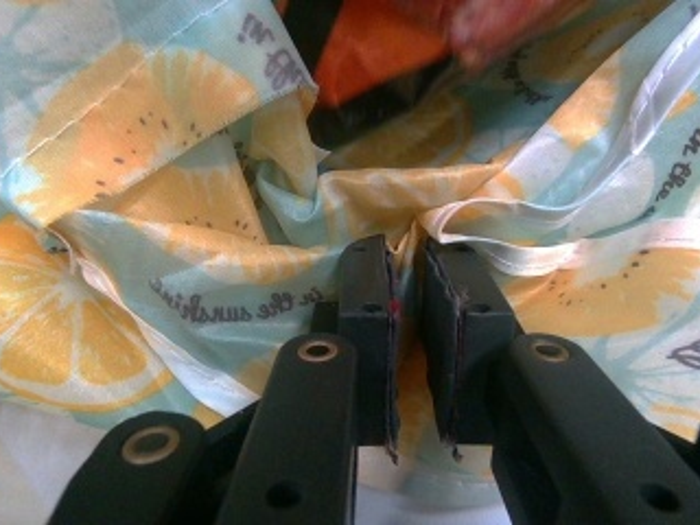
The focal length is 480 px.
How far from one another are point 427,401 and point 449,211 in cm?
3.6

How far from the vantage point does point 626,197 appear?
0.295 feet

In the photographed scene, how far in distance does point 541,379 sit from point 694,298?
0.049 m

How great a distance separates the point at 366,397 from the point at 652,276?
60 millimetres

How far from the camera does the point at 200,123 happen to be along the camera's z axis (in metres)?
0.081

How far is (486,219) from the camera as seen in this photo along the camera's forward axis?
9.0 centimetres

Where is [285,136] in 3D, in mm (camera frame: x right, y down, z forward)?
(-12, -24, 92)

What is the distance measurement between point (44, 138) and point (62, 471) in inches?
2.76

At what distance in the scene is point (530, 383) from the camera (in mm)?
60

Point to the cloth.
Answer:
(117, 219)

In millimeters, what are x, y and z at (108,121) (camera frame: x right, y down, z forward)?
(-40, -23, 79)

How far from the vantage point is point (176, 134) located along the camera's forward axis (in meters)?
0.081

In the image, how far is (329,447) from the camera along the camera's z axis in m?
0.052

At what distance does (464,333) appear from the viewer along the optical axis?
0.235ft

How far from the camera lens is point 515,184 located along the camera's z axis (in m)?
0.089
